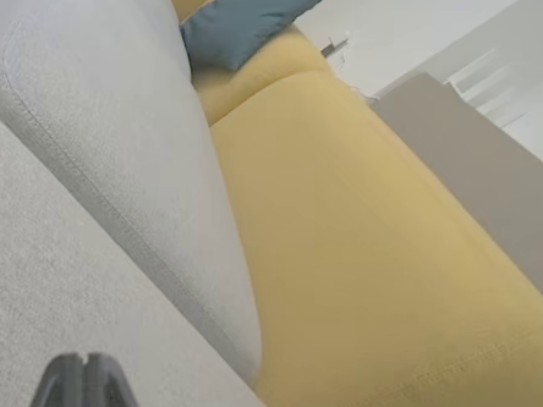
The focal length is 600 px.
Tell me whether the surface at (86,21) is closer to the camera than the surface at (242,175). Format: JSON
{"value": true}
The surface at (338,369) and the surface at (226,208): which of them is farther from the lens? Format: JSON
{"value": "surface at (226,208)"}
Is the surface at (378,15) out past 360 cm from the camera? Format: JSON
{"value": false}
